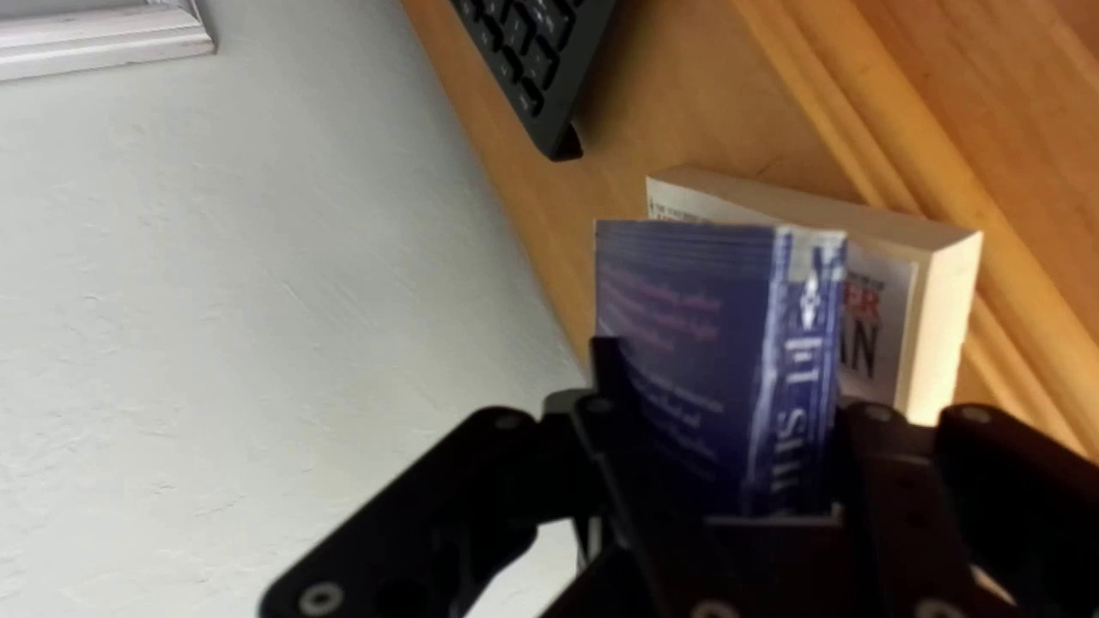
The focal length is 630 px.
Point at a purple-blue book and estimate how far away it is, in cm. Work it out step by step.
Pixel: (715, 293)
Endpoints: (710, 498), (721, 224)
Size in pixels = √((721 − 710)² + (498 − 224)²) = 274 px
True size ≈ 5.2 cm
Depth = focal length × true size ÷ size in pixels = 630 × 5.2 ÷ 274 = 12.0 cm
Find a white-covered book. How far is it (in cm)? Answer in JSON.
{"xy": [913, 256], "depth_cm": 14.4}
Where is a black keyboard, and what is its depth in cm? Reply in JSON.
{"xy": [536, 35], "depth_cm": 24.1}
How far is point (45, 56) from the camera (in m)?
0.356
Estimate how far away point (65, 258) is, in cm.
33.5
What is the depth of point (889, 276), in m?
0.149
